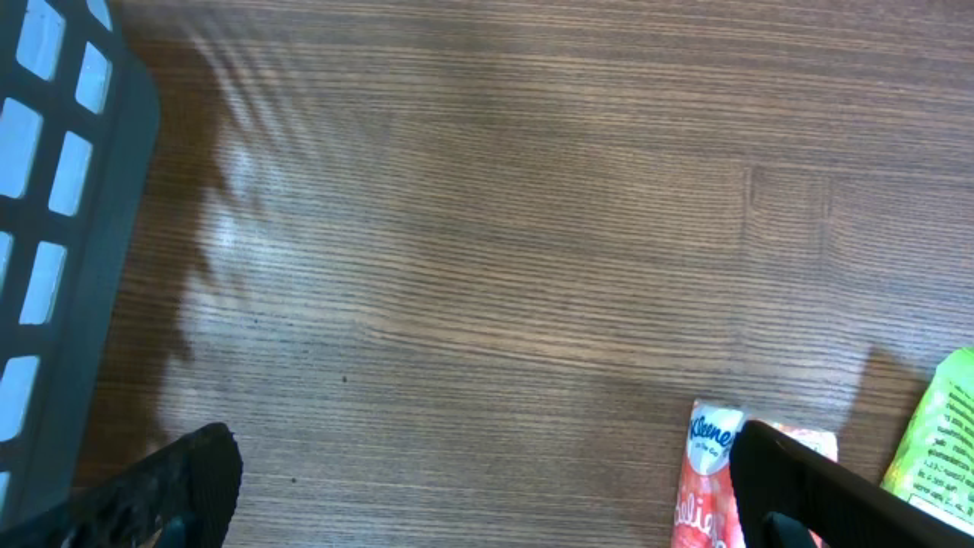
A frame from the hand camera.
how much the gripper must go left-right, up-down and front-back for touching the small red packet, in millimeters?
77 mm right, 82 mm down, 48 mm forward
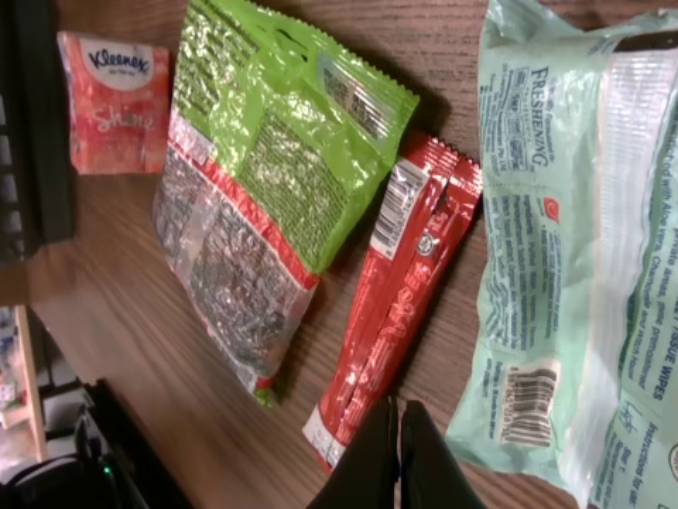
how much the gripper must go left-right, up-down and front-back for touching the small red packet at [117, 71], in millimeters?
156 mm left, 58 mm up, 197 mm forward
